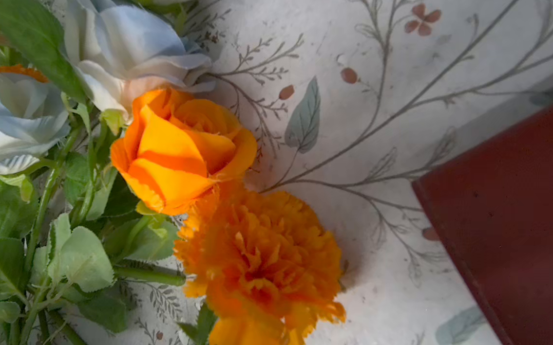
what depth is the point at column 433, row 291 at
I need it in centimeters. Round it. 14 cm, roughly.
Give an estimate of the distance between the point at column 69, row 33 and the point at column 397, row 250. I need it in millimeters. Estimated: 164 mm.
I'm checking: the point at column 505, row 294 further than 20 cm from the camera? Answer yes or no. No.
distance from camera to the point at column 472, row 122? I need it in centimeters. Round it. It's roughly 13 cm from the lens.
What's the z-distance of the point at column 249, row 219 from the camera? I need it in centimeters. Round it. The depth is 14 cm.
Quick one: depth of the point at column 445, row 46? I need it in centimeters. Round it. About 13 cm.
